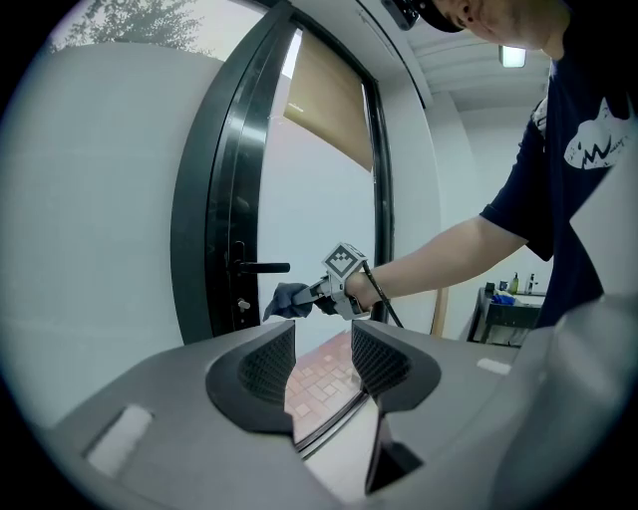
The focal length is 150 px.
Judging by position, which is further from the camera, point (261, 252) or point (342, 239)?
point (342, 239)

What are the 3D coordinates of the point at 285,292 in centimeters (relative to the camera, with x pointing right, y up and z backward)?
(-8.8, -9.9, -36.3)

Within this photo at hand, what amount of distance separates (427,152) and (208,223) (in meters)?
1.116

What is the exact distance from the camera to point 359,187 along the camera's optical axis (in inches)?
27.65

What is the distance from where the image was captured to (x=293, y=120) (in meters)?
0.401

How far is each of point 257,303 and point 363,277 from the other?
27.2 centimetres

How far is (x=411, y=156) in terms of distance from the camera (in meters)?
0.761

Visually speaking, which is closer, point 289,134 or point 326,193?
point 289,134

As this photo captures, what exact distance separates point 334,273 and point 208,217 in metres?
0.277

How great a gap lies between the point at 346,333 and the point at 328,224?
1.714ft

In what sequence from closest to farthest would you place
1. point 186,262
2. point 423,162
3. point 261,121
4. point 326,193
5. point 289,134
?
point 186,262
point 261,121
point 289,134
point 326,193
point 423,162

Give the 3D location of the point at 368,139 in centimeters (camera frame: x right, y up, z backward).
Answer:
(28.4, 67.7, -75.6)

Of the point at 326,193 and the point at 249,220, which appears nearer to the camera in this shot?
the point at 249,220

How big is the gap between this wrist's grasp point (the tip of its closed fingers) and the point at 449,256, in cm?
25.8

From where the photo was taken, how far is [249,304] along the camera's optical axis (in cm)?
33.0

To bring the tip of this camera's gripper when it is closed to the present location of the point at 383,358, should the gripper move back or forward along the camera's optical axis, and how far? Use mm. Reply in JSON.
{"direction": "back", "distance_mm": 48}

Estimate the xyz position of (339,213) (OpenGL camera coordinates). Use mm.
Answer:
(76, 161, -604)

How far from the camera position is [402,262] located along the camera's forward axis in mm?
284

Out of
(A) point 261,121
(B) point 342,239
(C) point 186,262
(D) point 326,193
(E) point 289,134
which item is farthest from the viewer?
(B) point 342,239

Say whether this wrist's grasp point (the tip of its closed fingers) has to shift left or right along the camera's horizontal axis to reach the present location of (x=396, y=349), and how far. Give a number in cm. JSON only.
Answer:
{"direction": "right", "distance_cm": 2.4}

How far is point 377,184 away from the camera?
0.855m

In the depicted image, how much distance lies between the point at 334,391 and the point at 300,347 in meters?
1.005

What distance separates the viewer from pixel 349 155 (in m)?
0.628

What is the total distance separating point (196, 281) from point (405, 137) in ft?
4.079

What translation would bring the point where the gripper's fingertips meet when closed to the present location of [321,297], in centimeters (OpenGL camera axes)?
(-0.6, -5.0, -22.8)

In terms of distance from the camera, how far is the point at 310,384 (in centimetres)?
107.9

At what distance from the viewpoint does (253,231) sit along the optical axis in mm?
353
